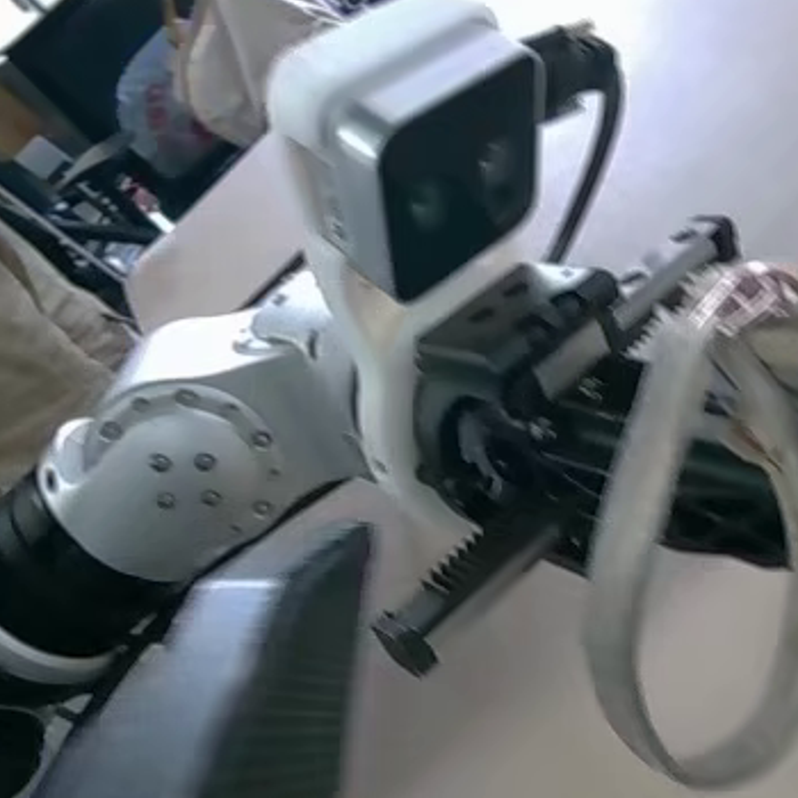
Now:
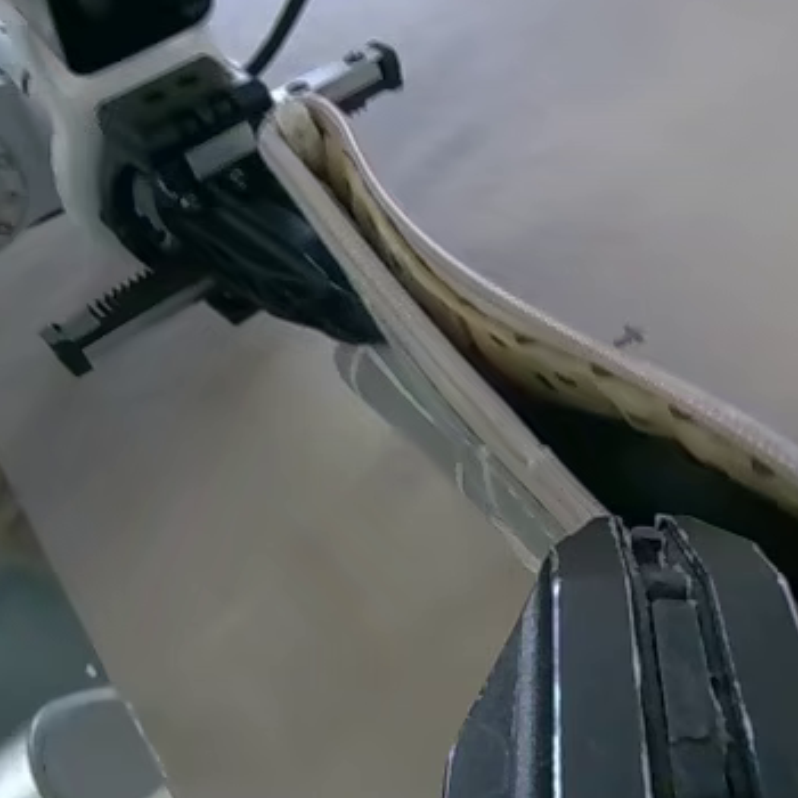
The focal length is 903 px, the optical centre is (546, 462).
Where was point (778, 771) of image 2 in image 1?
on the gripper
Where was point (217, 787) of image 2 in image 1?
out of view
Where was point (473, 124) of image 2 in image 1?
hidden
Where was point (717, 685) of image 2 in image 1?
on the gripper
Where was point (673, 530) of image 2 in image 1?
on the gripper
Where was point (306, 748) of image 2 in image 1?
out of view
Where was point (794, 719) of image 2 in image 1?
on the gripper
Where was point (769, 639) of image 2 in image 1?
on the gripper
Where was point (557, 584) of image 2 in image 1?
on the gripper
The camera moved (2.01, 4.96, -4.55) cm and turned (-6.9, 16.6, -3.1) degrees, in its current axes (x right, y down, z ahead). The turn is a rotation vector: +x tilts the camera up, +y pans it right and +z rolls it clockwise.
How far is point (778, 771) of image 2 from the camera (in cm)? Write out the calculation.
In image 1: it moves with the camera, so can't triangulate
Depth by eye ≈ 5.9 cm
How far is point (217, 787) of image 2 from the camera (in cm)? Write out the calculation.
In image 1: out of view, so can't triangulate
Depth by eye ≈ 23.4 cm
